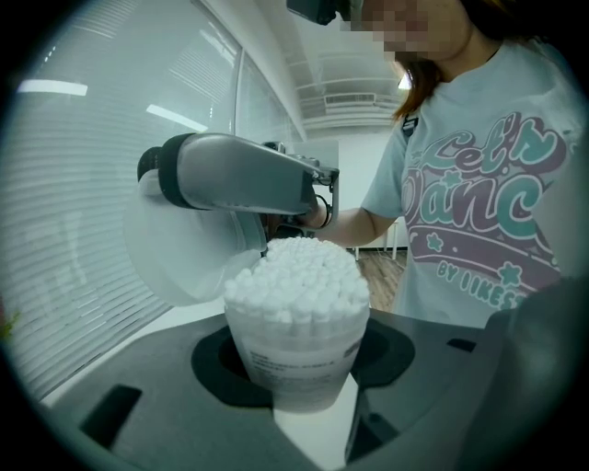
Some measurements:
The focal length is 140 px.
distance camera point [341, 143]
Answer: The depth is 243.8 cm.
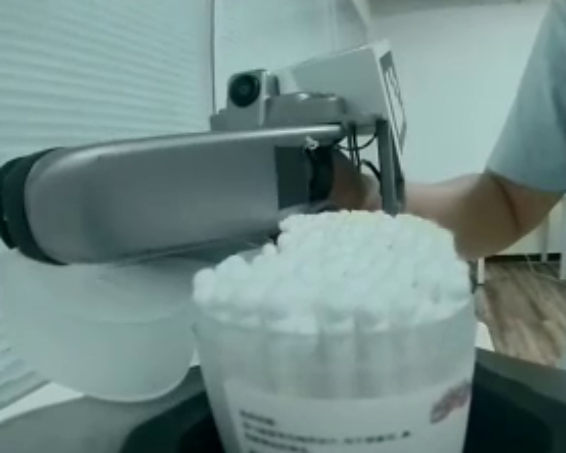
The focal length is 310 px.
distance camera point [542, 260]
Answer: The depth is 230.0 cm.
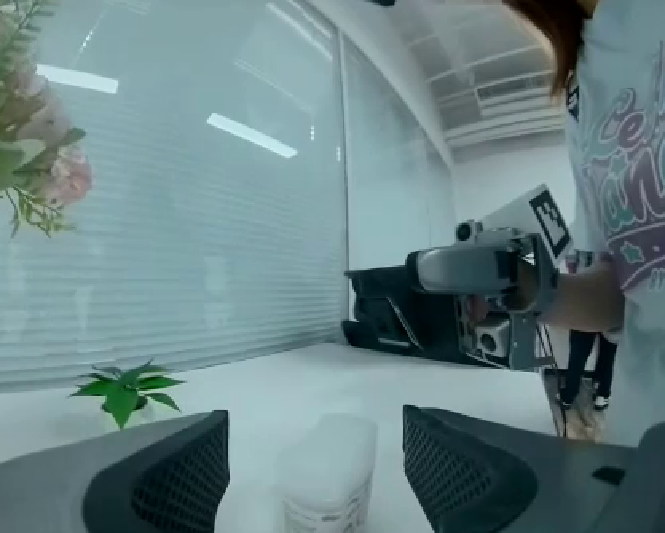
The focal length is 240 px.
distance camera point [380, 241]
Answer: The depth is 113.2 cm.
